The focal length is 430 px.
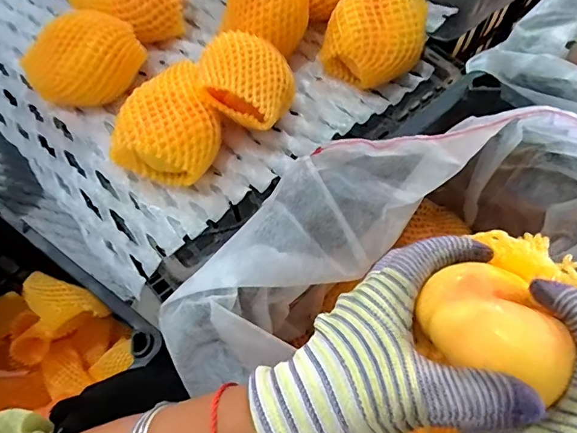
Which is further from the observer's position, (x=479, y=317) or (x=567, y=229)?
(x=567, y=229)

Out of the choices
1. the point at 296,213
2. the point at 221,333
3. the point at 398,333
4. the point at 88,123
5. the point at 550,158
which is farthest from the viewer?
the point at 88,123

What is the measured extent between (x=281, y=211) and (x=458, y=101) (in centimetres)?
19.0

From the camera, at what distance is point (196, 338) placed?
0.930 ft

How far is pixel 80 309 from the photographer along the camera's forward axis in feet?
1.950

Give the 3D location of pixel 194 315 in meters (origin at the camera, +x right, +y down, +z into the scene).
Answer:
(-0.062, 0.065, 0.282)

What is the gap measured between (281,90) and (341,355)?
0.839ft

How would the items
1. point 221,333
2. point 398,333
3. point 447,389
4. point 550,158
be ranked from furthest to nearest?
1. point 550,158
2. point 221,333
3. point 398,333
4. point 447,389

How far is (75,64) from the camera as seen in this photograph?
0.399m

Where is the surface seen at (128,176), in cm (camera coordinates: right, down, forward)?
(-14.5, -3.5, 39.1)

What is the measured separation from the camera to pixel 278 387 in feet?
0.707

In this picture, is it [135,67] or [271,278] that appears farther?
[135,67]

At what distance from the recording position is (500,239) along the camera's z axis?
24.1 centimetres

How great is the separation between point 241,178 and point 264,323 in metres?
0.137

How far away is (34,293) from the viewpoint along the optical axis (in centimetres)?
59.9

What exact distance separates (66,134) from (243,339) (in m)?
0.284

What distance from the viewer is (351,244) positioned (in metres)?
0.330

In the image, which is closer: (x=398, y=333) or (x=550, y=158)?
(x=398, y=333)

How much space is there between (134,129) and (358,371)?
27.1cm

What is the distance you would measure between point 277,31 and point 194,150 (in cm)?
15.4

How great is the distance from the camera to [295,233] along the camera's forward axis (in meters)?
0.318

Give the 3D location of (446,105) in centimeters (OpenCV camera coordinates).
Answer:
(13.8, -9.6, 37.7)

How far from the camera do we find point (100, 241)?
0.387 meters
